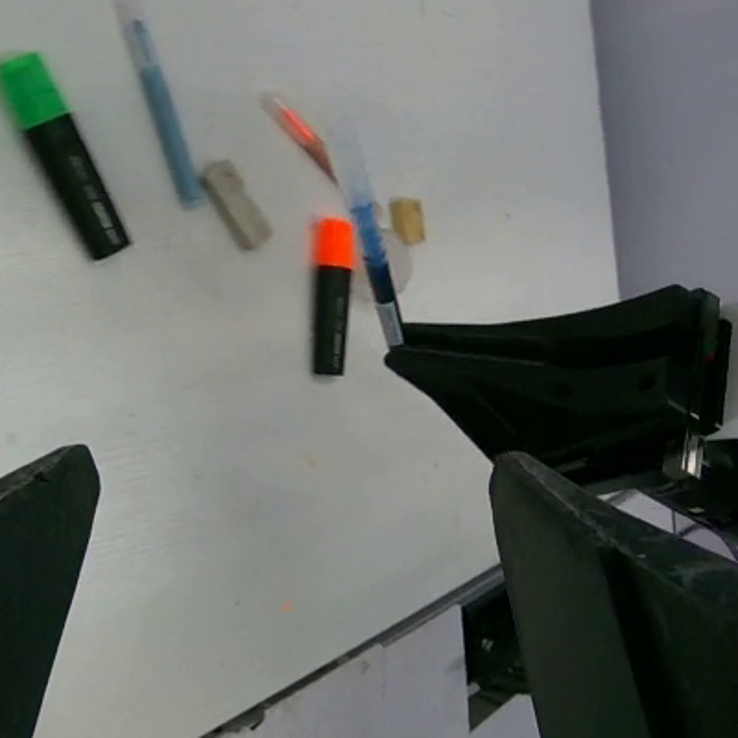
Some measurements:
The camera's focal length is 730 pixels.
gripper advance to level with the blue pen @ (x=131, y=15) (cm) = 33.4
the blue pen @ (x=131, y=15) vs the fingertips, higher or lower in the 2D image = higher
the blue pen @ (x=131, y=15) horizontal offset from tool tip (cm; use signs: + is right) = -10.1
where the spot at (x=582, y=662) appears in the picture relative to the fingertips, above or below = below
